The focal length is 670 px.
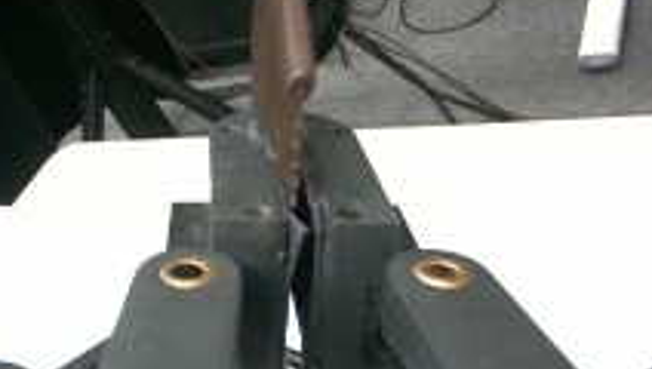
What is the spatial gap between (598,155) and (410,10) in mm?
1403

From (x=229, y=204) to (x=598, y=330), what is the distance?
0.245m

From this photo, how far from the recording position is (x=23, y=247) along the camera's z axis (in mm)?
467

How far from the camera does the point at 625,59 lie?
4.395 ft

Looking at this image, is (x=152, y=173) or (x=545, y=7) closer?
(x=152, y=173)

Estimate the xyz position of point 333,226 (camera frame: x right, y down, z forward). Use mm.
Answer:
(1, 5, 80)

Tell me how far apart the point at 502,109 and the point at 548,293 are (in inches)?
42.93

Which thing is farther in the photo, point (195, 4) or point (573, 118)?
point (195, 4)

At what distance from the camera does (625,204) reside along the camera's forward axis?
1.158ft

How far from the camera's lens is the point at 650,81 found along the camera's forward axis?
4.193 feet

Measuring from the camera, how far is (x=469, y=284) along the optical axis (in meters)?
0.074

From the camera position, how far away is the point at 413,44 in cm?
160.9

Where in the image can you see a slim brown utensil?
(281, 63)

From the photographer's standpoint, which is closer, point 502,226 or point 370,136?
point 502,226

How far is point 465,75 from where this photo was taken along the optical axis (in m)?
1.465

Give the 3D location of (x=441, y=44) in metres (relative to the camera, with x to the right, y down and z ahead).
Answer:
(0.258, -0.323, 1.571)

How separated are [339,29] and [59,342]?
1.440 metres

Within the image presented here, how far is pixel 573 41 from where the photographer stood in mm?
1427
